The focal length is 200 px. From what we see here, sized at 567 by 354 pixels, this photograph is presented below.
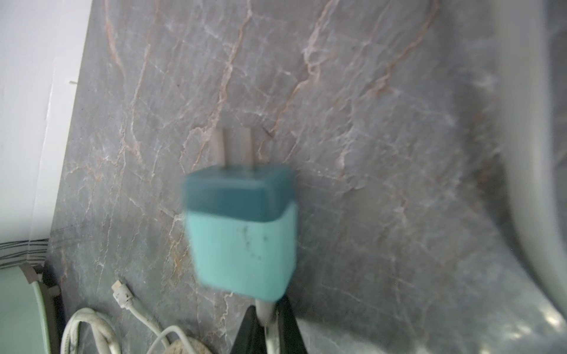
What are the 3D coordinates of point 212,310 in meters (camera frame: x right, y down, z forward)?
(-0.039, 0.073, 0.114)

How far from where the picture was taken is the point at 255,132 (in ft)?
0.284

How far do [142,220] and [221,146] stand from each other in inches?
3.63

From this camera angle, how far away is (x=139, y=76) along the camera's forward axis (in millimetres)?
124

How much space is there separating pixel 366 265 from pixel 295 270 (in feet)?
0.097

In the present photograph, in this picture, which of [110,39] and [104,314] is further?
[104,314]

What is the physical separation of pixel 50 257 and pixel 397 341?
1.268 ft

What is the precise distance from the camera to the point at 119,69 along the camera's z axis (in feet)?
0.442

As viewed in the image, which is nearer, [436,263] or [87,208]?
[436,263]

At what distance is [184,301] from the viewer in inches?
4.94

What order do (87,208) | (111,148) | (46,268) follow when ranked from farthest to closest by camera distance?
(46,268), (87,208), (111,148)

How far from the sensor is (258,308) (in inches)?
2.99

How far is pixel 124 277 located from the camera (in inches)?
6.29

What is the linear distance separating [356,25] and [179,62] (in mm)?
89

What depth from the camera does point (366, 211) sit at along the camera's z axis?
0.229ft

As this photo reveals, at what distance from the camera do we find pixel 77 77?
0.560ft

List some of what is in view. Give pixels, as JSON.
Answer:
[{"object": "teal charger plug", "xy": [242, 233]}, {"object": "charger cable", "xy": [264, 312]}]

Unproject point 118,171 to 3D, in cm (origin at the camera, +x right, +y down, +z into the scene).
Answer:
(-12.1, -0.3, 14.9)
